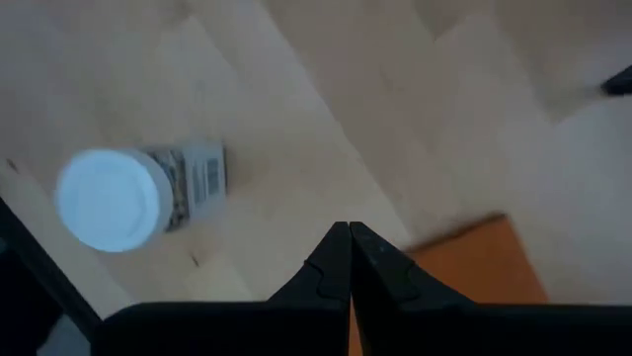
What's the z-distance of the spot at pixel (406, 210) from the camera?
24.4 centimeters.

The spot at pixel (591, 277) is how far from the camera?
25.0 centimeters.

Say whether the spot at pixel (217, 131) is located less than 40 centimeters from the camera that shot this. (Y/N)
Y.

